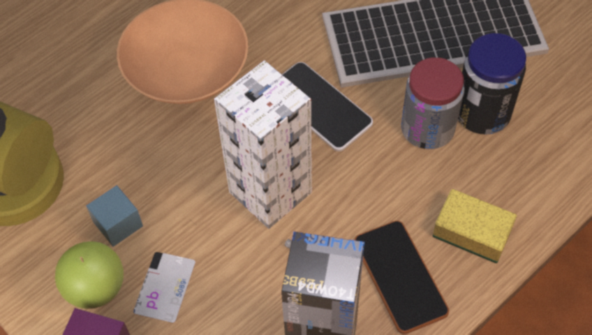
Seen from the camera, the jar at pixel [491, 83] lies at a depth of 1171 mm.
The real-world distance between the box at pixel [266, 142] and pixel [432, 79] is approximately 260 mm.
Taking depth into account, the jar at pixel [491, 83] and the keyboard at pixel [422, 34] are 198 mm apart.
